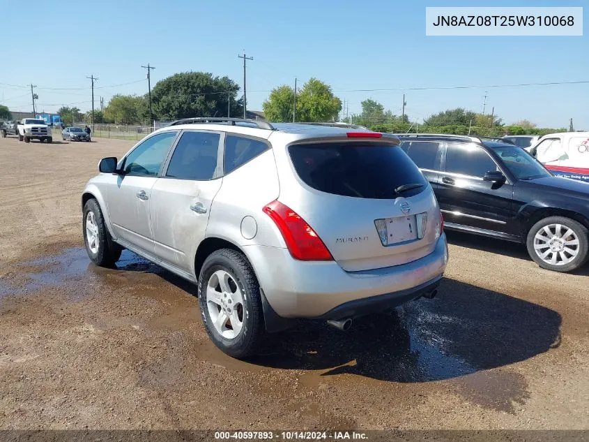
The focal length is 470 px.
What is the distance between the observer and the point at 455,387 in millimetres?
3250

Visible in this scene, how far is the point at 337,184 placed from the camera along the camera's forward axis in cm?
325

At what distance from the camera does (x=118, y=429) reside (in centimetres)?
272

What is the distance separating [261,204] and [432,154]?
17.3ft

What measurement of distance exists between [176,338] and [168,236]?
0.90m

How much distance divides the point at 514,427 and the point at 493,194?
4.62 meters

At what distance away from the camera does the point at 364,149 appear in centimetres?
361

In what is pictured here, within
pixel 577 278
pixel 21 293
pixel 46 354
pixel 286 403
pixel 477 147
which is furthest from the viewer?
pixel 477 147

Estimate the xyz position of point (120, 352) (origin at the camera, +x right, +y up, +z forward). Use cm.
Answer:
(-136, -102, 364)

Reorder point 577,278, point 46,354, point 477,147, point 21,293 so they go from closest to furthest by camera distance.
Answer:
point 46,354
point 21,293
point 577,278
point 477,147

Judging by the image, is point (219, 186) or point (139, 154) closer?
point (219, 186)

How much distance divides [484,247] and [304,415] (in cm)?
547

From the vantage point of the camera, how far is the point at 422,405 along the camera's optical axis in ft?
9.94

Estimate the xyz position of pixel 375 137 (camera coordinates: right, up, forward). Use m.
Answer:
(0.65, 0.66, 3.73)

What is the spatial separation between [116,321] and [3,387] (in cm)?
116

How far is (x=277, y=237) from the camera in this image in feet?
10.1

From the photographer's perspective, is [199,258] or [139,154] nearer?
[199,258]

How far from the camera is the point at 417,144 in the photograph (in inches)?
316

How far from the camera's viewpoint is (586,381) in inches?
134

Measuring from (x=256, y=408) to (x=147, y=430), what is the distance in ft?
2.18

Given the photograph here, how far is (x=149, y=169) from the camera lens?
469cm

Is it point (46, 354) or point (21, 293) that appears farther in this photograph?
point (21, 293)

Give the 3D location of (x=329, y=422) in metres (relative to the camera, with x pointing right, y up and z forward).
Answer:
(0.21, -1.22, 2.84)
